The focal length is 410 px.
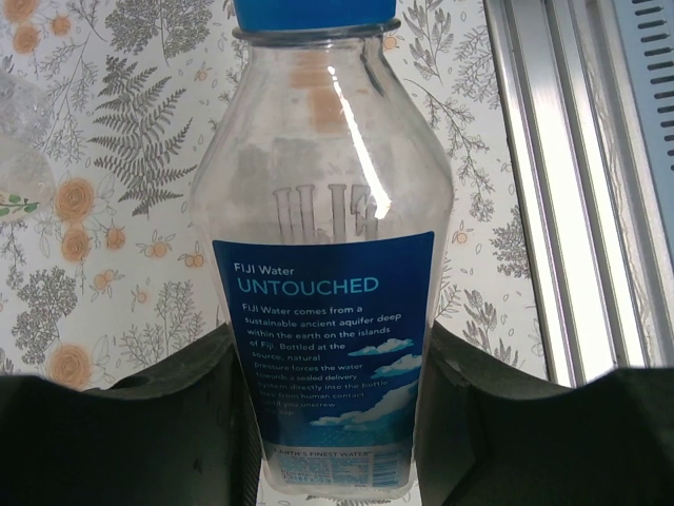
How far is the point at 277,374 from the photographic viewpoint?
89 millimetres

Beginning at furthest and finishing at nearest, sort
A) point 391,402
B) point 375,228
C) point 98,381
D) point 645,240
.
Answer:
point 98,381, point 645,240, point 391,402, point 375,228

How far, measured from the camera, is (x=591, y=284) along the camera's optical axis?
29.1 centimetres

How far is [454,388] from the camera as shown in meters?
0.072

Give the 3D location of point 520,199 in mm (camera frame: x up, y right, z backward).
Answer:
(40, 140, -306)

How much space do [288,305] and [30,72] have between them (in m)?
0.460

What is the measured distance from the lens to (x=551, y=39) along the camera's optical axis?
31.6cm

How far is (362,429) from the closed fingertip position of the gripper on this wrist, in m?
0.055

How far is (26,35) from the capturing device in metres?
0.397

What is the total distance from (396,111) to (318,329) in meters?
0.044

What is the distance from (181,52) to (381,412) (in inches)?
14.85

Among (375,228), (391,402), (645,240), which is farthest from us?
(645,240)

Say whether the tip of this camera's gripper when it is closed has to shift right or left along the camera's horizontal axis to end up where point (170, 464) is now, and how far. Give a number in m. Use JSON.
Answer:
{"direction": "left", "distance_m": 0.025}

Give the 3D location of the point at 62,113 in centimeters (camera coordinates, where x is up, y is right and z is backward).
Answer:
(13.1, -25.2, -38.0)

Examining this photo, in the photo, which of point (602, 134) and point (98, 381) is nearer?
point (602, 134)

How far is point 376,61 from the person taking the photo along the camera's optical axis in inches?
2.92

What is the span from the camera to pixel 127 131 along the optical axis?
0.366 metres

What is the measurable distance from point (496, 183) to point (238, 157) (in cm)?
27.5

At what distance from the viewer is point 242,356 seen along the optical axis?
93mm

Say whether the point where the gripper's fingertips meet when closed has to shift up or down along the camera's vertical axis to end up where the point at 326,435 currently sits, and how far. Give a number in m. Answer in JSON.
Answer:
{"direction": "down", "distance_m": 0.026}

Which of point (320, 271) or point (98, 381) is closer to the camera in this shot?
point (320, 271)

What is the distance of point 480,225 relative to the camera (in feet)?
1.010

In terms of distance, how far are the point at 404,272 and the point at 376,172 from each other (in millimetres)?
19

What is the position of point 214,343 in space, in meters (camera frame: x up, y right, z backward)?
(-0.022, -0.029, -0.100)

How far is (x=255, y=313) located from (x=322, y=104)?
0.041m

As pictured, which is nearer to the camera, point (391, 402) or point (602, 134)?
point (391, 402)

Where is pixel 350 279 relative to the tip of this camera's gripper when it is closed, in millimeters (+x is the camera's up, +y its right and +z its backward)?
(14, 2, 74)
